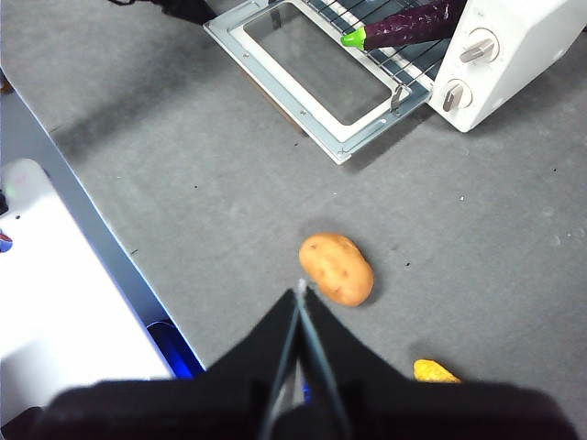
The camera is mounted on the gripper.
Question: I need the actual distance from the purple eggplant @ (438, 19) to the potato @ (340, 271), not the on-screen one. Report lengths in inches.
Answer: 12 inches

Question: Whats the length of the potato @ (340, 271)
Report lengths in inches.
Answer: 4 inches

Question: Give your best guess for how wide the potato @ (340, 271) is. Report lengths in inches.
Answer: 2 inches

